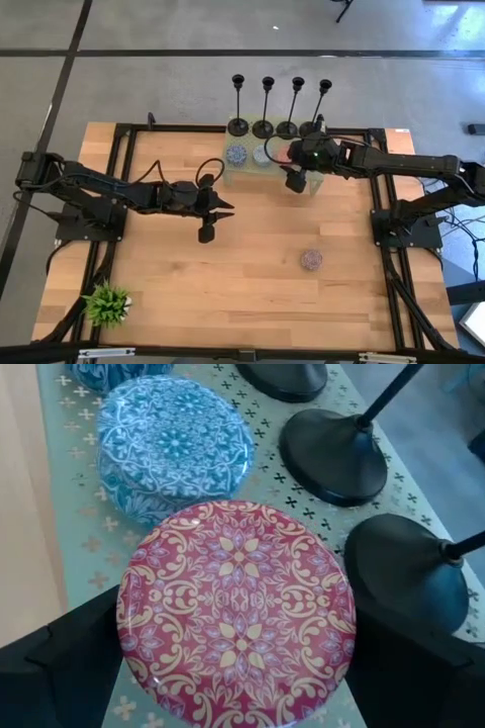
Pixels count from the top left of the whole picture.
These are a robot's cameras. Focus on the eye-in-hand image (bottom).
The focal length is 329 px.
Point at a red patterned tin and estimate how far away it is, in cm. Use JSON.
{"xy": [237, 612], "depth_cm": 8.2}
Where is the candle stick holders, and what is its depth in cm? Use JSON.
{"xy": [334, 455], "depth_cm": 18.2}
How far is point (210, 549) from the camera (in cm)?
8.7
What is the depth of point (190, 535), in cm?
8.9
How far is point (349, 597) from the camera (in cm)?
8.3
